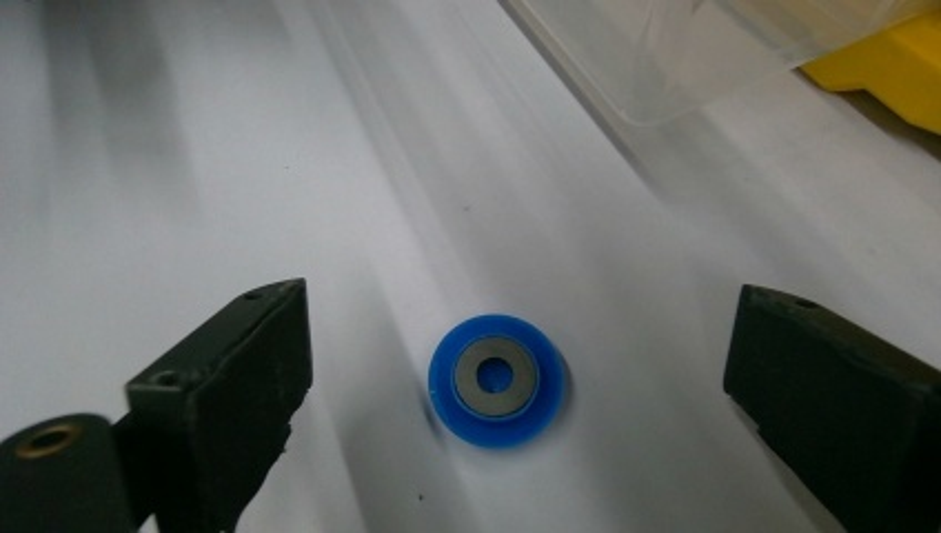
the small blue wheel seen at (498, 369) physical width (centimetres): 2.8
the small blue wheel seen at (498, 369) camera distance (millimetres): 105
